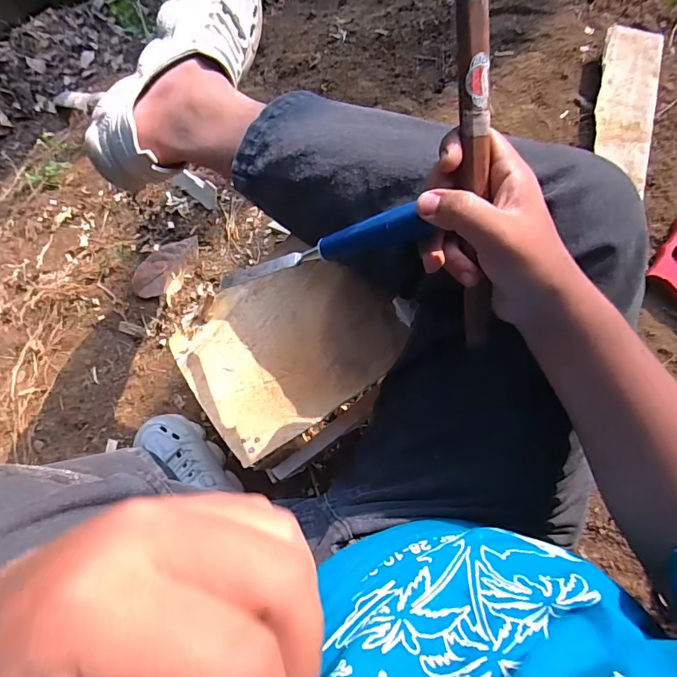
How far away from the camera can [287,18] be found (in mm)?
1263

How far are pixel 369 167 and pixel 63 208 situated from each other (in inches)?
37.34

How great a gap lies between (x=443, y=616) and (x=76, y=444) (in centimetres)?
62.2

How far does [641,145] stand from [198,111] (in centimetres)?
63.1

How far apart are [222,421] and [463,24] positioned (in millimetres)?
375

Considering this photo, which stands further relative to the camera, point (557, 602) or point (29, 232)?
point (29, 232)

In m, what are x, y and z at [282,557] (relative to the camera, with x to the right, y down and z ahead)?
(-0.016, 0.064, 0.129)

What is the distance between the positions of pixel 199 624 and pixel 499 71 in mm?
872

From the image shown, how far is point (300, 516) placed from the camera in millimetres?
421

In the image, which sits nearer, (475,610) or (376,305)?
(475,610)

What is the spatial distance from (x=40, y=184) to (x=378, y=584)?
4.302ft

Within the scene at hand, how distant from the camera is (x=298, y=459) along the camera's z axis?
21.30 inches

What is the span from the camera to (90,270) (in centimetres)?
77.4

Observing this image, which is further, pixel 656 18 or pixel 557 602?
pixel 656 18

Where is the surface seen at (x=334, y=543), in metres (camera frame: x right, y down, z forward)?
(-0.003, 0.162, 0.351)

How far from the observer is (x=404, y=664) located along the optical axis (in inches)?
9.39

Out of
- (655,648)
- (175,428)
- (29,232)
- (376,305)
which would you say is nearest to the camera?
(655,648)

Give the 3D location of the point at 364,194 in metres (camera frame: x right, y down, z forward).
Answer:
(0.021, -0.119, 0.365)

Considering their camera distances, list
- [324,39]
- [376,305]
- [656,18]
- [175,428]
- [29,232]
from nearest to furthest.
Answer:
1. [376,305]
2. [175,428]
3. [656,18]
4. [324,39]
5. [29,232]

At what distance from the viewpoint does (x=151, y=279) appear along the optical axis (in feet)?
2.394

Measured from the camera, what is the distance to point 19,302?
819 mm

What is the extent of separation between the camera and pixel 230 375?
17.59 inches

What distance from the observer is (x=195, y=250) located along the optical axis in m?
0.737
